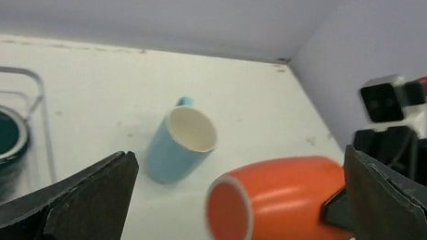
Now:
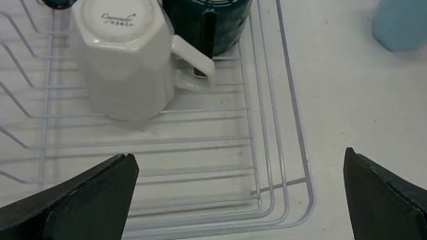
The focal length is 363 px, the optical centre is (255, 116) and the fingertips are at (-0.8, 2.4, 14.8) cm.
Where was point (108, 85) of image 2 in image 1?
out of view
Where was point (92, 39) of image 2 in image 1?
out of view
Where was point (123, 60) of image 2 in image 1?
out of view
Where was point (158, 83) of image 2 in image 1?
out of view
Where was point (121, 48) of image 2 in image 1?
out of view
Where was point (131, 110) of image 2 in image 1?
out of view
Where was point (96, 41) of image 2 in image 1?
out of view
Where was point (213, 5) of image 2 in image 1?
out of view
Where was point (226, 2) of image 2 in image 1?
[0, 161]
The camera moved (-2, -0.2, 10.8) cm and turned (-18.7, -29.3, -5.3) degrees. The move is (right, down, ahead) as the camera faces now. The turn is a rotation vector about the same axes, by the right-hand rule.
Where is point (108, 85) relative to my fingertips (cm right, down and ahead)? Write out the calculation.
In image 1: out of view, so can't triangulate
Depth by eye: about 26.9 cm
Right of the camera = (x - centre x) * depth / focal length = (108 - 255) * 26.9 / 363 = -10.9 cm
Down from the camera = (y - centre y) * depth / focal length = (85 - 116) * 26.9 / 363 = -2.3 cm
From the fingertips = (right, down, depth) - fingertips = (-10.9, -2.3, 26.9) - (-0.8, 2.4, 14.8) = (-10.1, -4.7, 12.1) cm
Would closing now pinch that exact spot? no
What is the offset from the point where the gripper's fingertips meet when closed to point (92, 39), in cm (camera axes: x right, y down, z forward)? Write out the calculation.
In image 1: out of view, so can't triangulate
Depth by eye: about 23.8 cm
Right of the camera: about -10.9 cm
Down from the camera: about -5.1 cm
From the fingertips = (right, down, depth) - fingertips = (-10.9, -5.1, 23.8) - (-0.8, 2.4, 14.8) = (-10.1, -7.5, 9.0) cm
Would closing now pinch that exact spot? no
